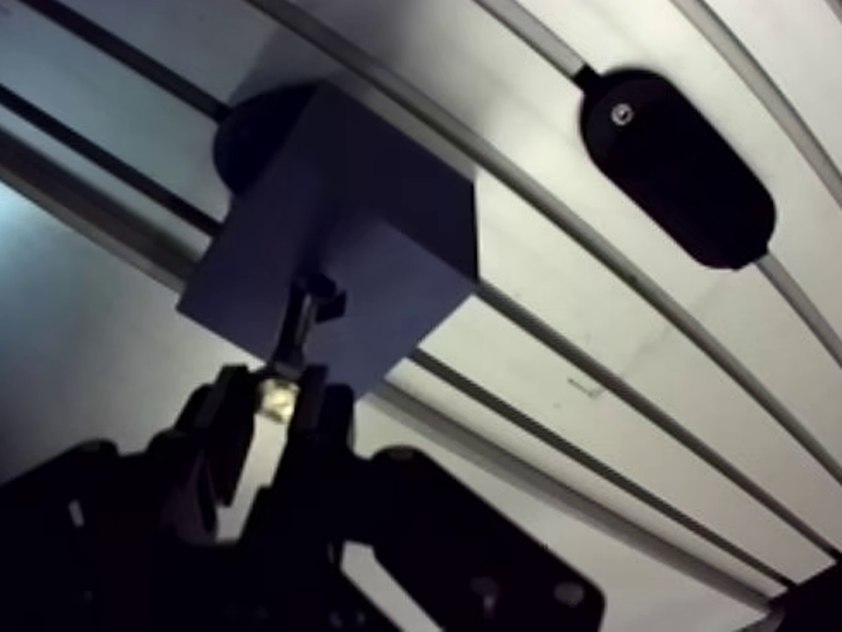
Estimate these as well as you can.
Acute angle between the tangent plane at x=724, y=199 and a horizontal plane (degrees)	10
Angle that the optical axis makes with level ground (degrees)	52
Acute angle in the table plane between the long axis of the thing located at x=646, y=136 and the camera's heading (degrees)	56
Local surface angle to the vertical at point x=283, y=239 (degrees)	89
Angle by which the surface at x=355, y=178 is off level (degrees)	89
